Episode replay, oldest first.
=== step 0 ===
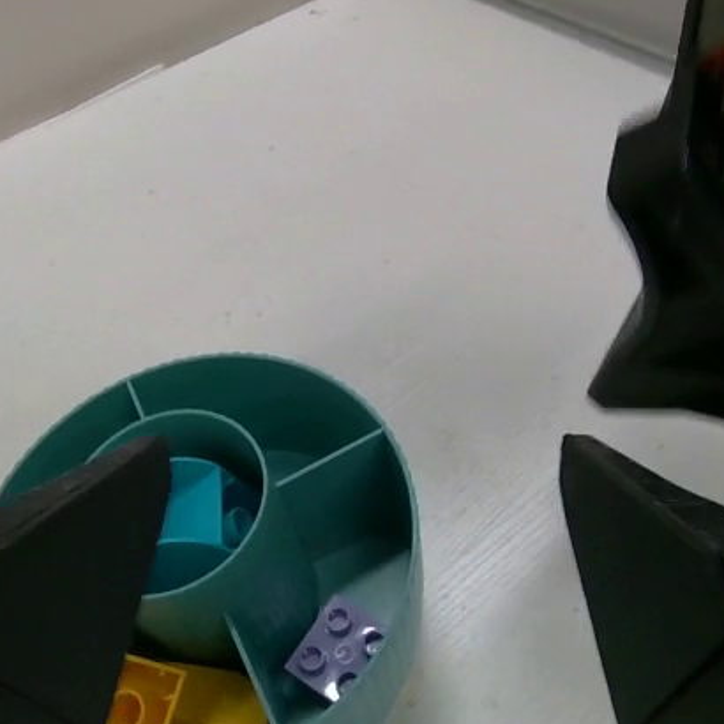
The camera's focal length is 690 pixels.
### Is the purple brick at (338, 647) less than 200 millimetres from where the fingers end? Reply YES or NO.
YES

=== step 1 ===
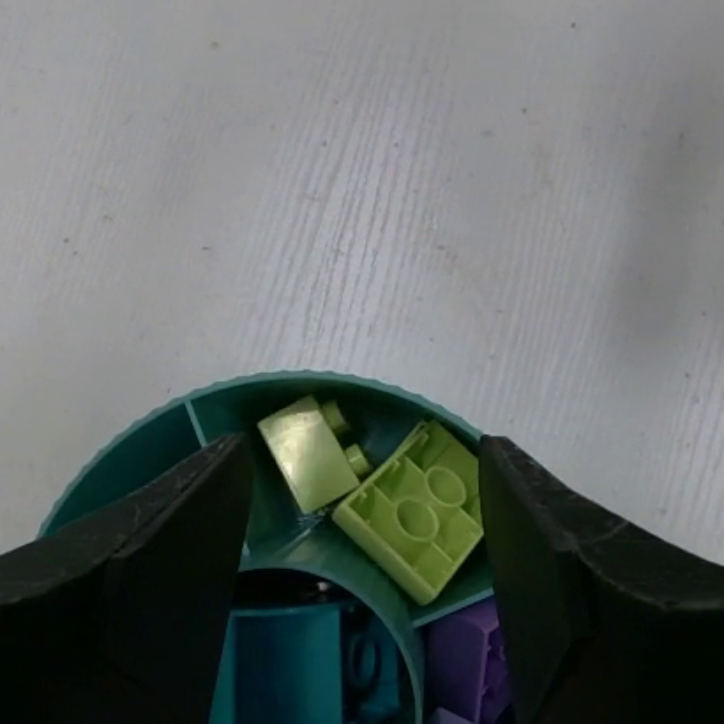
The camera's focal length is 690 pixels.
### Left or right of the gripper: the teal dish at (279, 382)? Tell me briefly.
My answer: left.

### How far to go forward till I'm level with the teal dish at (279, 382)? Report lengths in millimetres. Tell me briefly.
Still 31 millimetres.

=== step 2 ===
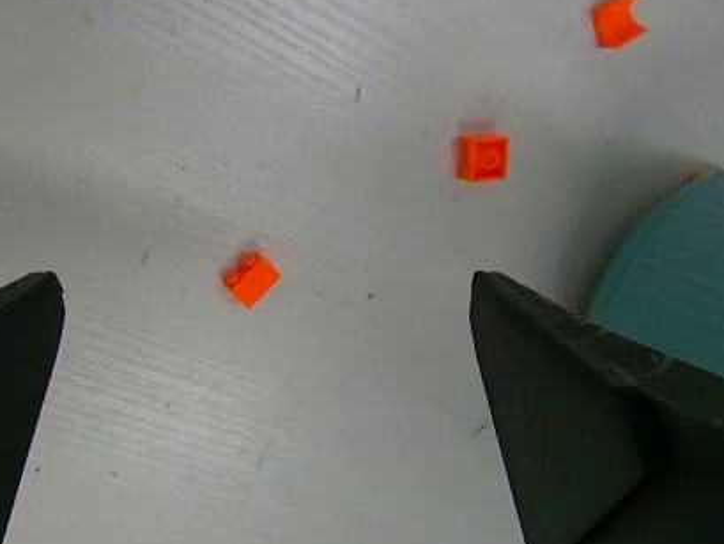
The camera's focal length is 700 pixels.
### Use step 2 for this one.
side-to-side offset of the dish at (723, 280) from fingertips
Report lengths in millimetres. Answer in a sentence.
I'd say 155 millimetres right.

